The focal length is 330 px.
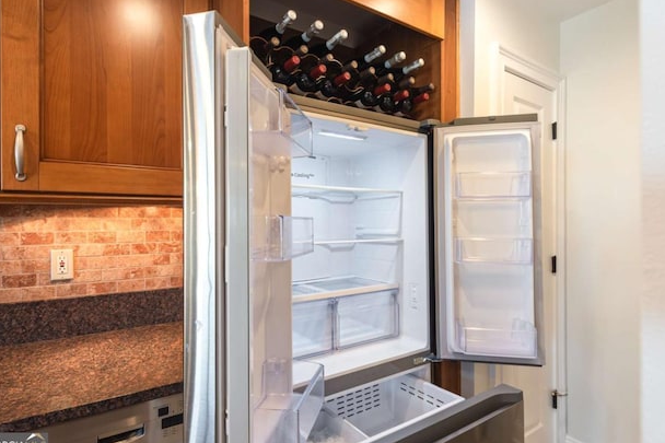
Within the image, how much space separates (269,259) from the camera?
71 centimetres

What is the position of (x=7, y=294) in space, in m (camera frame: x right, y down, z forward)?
(-1.11, 0.25, 1.13)

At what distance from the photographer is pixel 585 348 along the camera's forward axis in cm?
180

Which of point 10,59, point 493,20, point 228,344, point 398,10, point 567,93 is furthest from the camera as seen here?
point 567,93

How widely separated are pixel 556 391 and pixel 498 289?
97cm

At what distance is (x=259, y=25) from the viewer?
1383mm

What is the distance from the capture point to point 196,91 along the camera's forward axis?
20.4 inches

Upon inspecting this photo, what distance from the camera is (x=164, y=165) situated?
107cm

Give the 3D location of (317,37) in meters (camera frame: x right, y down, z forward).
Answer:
(-0.07, -0.84, 1.53)

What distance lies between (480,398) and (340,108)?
0.99m

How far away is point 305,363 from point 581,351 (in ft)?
5.25

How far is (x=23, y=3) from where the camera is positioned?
857 mm

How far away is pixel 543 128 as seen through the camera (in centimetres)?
184

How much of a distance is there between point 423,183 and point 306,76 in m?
0.63

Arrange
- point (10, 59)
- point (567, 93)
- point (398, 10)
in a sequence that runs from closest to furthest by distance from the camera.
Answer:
1. point (10, 59)
2. point (398, 10)
3. point (567, 93)

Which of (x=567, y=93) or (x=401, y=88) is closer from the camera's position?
(x=401, y=88)

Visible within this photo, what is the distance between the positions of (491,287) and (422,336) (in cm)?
35

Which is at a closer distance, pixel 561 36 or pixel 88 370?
pixel 88 370

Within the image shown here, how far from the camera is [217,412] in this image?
0.50 metres

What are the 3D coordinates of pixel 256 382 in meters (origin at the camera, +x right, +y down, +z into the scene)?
(-0.16, 0.34, 0.71)

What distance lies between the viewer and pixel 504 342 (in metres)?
1.35

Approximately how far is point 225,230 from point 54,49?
0.85m

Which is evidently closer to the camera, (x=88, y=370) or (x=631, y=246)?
(x=88, y=370)
